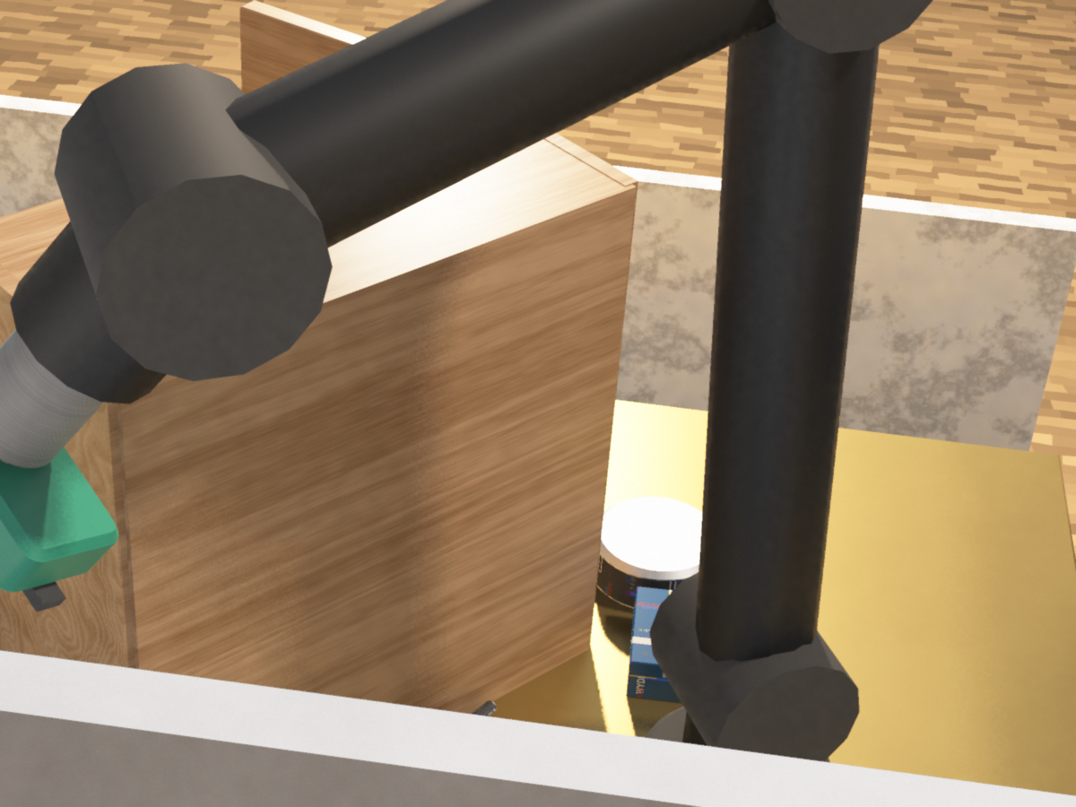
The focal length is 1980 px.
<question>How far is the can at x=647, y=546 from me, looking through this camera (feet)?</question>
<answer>4.2 ft</answer>
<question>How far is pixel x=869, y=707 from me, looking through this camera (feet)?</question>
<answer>4.0 ft</answer>
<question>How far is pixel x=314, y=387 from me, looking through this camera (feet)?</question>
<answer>3.2 ft</answer>
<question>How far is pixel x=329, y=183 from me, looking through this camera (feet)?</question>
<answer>2.4 ft</answer>
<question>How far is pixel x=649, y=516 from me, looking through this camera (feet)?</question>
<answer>4.3 ft</answer>
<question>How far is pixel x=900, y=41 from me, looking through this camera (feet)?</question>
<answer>13.7 ft</answer>
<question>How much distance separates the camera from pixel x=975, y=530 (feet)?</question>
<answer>4.5 ft</answer>
